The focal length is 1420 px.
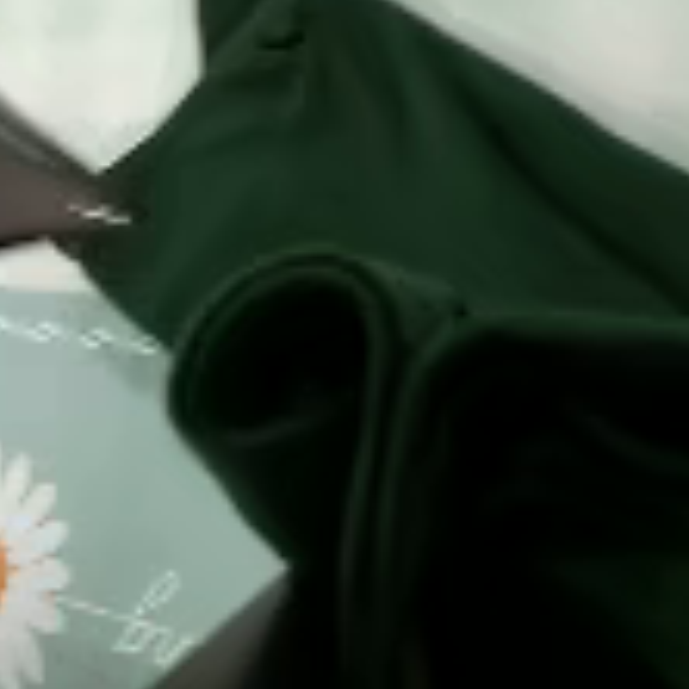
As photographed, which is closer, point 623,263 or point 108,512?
point 623,263

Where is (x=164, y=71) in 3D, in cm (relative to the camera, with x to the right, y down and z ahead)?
(-7.8, -11.8, 61.2)

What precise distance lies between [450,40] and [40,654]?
31.6 cm

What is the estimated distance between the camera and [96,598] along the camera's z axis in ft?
1.98

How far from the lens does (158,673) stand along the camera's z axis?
1.892 feet

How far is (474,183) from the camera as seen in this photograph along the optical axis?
19.53 inches

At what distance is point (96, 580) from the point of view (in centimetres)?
60.4

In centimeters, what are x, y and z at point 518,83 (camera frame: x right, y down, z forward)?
(6.1, -9.1, 49.2)

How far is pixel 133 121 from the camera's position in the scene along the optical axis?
62.0cm

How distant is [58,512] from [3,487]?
4.0 centimetres

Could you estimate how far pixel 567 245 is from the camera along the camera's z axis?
476 mm

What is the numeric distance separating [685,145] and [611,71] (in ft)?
0.13

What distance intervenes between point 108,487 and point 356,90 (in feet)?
0.66

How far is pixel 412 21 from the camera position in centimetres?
52.2

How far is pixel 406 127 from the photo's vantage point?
0.51m

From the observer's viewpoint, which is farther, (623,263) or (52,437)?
(52,437)

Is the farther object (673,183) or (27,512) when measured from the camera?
(27,512)

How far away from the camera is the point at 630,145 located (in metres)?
0.47

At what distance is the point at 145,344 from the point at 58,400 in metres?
0.06

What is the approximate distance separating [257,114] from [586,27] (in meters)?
0.14

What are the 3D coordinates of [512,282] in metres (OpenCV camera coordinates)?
(0.057, -0.021, 0.481)
